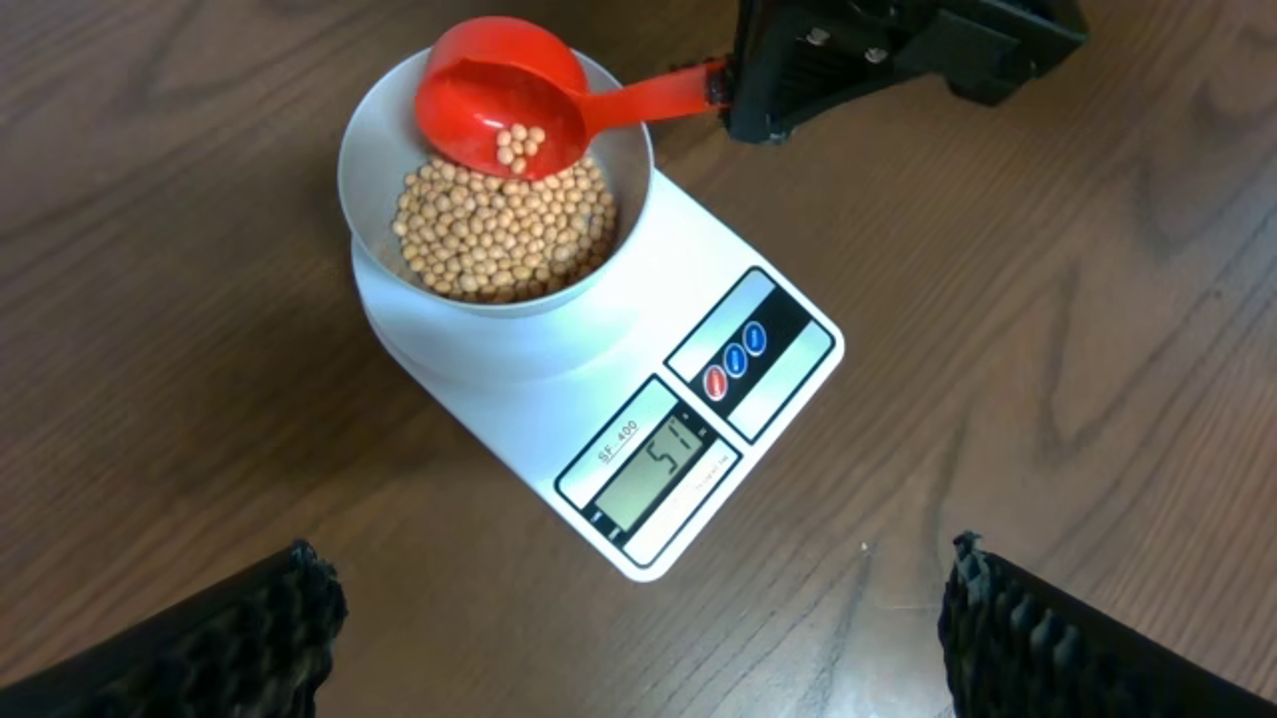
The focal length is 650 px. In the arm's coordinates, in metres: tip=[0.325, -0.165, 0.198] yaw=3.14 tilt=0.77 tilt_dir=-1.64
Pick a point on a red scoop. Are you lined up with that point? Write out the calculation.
Red scoop: pixel (499, 100)
Where the gripper would land if it went straight down: (609, 572)
Error right in the picture ≈ -0.047 m
Error up in the picture ≈ 0.169 m
Picture right, in the arm's axes = (cos(yaw), sin(yaw)) = (cos(3.14), sin(3.14)) = (-1.000, 0.002)
Picture up, in the arm's axes = (-sin(yaw), cos(yaw)) = (-0.002, -1.000)
Move = error right × picture right + error up × picture up = -0.047 × (-1.000, 0.002) + 0.169 × (-0.002, -1.000) = (0.047, -0.169) m
Goal = tip + move = (0.325, -0.165) + (0.047, -0.169) = (0.372, -0.334) m
Distance to move = √(0.047² + (-0.169)²) = 0.175 m
Lined up (within 0.02 m)? 0.175 ≥ 0.02, so no
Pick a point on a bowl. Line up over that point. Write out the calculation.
Bowl: pixel (499, 244)
Where the gripper would land if it went straight down: (609, 572)
Error right in the picture ≈ -0.050 m
Error up in the picture ≈ 0.132 m
Picture right, in the arm's axes = (cos(yaw), sin(yaw)) = (cos(3.14), sin(3.14)) = (-1.000, 0.002)
Picture up, in the arm's axes = (-sin(yaw), cos(yaw)) = (-0.002, -1.000)
Move = error right × picture right + error up × picture up = -0.050 × (-1.000, 0.002) + 0.132 × (-0.002, -1.000) = (0.050, -0.132) m
Goal = tip + move = (0.325, -0.165) + (0.050, -0.132) = (0.375, -0.297) m
Distance to move = √(0.050² + (-0.132)²) = 0.141 m
Lined up already (within 0.02 m)? 0.141 ≥ 0.02, so no
